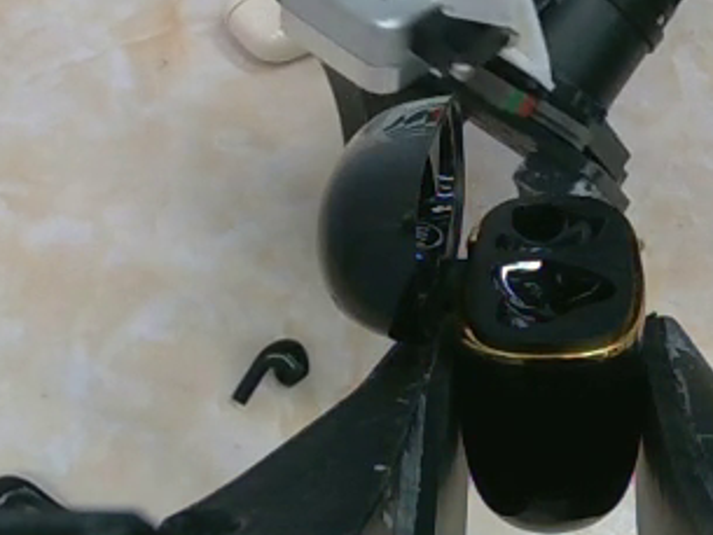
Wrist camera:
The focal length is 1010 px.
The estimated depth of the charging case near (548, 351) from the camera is 108 mm.
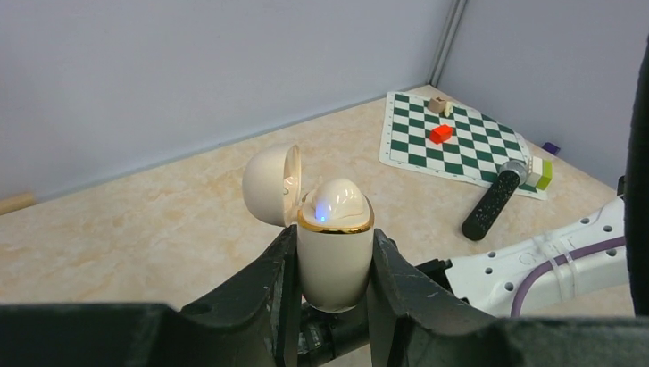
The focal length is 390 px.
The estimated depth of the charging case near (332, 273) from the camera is 106 mm.
